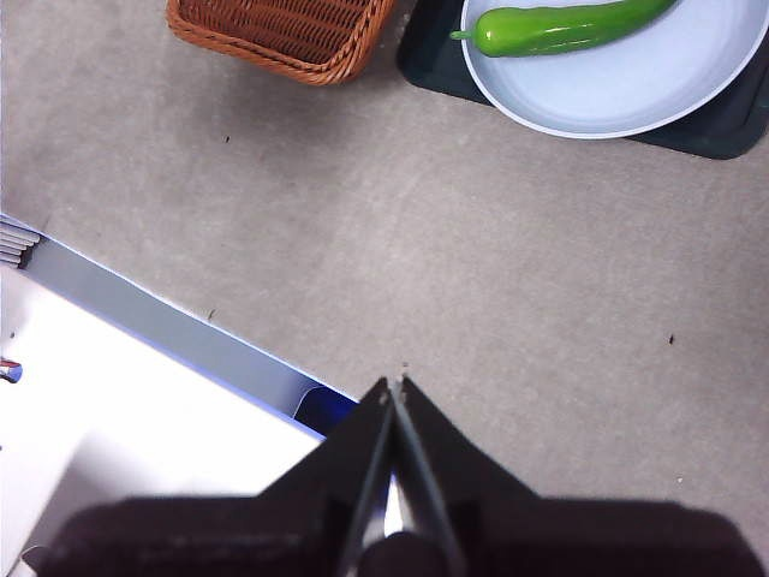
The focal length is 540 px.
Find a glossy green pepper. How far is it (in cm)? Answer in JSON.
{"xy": [562, 27], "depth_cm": 36.8}
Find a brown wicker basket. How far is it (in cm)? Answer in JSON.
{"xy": [281, 36], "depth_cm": 47.8}
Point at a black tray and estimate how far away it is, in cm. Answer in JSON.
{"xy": [709, 128], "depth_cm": 35.8}
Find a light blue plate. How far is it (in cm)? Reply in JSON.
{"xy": [626, 89], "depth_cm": 37.7}
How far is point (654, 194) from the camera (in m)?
0.365
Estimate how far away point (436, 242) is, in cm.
40.6
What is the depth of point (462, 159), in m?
0.413
